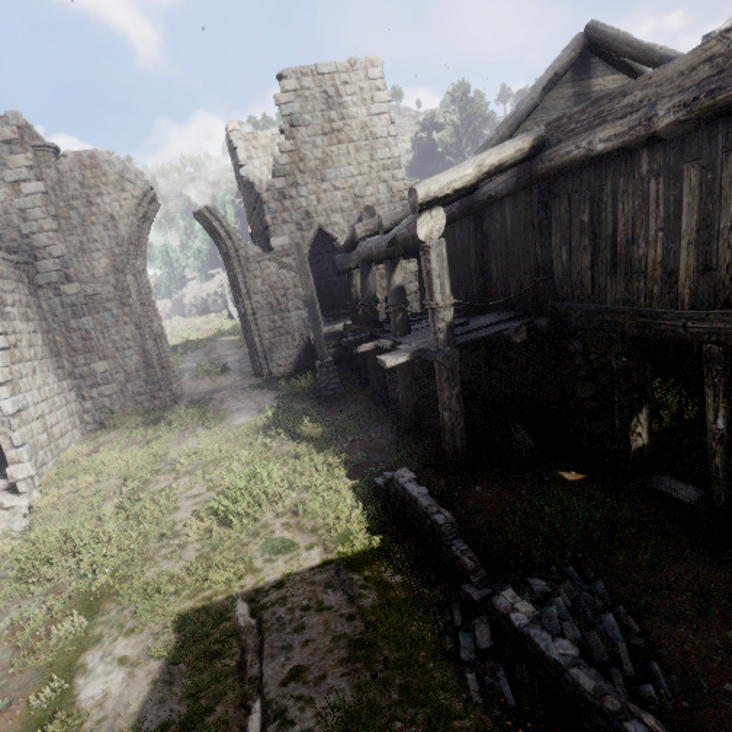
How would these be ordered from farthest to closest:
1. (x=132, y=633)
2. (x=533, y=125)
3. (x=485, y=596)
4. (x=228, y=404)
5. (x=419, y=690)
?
(x=228, y=404) → (x=533, y=125) → (x=132, y=633) → (x=485, y=596) → (x=419, y=690)

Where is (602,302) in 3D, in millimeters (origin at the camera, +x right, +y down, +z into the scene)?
(3620, -940, 7493)

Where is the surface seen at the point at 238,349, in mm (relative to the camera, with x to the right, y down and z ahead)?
(-7178, -855, 25802)

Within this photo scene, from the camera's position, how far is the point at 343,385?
51.4ft

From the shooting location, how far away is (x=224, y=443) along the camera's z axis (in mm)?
11933

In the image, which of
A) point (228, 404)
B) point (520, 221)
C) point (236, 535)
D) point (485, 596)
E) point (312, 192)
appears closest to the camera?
point (485, 596)

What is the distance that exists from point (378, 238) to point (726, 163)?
6256 mm

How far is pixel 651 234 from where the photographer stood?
651cm

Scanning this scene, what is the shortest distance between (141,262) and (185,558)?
43.6ft

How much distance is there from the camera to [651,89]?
6200mm

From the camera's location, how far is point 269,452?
11026 mm

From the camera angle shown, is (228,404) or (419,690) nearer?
(419,690)

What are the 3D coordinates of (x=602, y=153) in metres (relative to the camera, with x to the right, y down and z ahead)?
(3.28, -2.95, 6.97)

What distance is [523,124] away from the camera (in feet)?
43.0

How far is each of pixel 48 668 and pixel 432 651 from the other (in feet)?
16.3

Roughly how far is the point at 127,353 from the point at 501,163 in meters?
14.7

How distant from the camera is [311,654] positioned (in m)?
5.01

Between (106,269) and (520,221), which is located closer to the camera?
(520,221)

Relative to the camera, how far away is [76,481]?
11.9m

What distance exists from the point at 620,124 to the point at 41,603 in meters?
11.1

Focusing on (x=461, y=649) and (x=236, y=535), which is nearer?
(x=461, y=649)

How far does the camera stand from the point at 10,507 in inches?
412

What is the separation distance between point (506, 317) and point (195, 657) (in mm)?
7614
